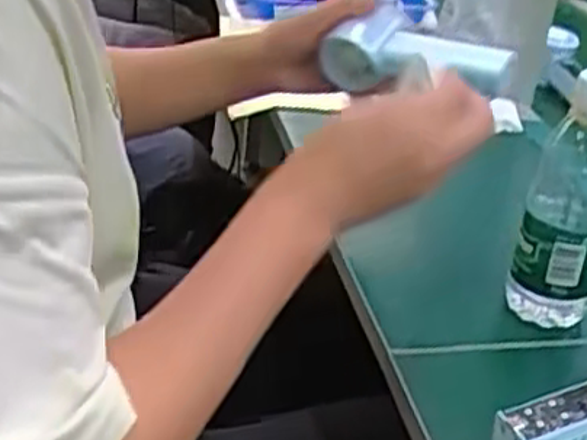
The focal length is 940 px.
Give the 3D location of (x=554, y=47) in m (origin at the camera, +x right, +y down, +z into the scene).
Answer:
(0.334, -0.221, 1.205)

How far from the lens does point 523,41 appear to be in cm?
106.0

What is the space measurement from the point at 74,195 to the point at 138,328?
0.361 ft

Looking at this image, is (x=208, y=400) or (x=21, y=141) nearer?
(x=21, y=141)

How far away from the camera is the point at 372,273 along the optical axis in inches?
38.74

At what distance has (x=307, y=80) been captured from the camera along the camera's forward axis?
2.999ft

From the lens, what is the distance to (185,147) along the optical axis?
4.638ft

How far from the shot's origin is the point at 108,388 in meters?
0.471

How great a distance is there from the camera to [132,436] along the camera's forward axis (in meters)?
0.466

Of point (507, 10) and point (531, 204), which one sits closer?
point (531, 204)

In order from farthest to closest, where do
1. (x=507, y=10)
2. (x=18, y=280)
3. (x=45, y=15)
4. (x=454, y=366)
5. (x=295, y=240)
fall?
1. (x=507, y=10)
2. (x=454, y=366)
3. (x=295, y=240)
4. (x=18, y=280)
5. (x=45, y=15)

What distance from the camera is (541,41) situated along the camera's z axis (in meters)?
1.085

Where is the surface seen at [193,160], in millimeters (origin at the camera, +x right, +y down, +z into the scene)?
(-154, -92, 1462)

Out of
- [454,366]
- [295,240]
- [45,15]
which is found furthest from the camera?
[454,366]

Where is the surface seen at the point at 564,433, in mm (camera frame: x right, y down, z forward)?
(152, 119, 523)

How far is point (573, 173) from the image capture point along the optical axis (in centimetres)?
66.6

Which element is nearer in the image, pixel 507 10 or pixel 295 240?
pixel 295 240

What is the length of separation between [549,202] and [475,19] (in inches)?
17.96

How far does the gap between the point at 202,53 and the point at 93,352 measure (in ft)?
1.423

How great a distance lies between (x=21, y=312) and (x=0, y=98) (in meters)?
0.101

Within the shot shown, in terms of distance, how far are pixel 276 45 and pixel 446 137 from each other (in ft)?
0.975

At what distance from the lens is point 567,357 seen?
65.9 cm

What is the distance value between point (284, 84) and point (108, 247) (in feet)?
1.105
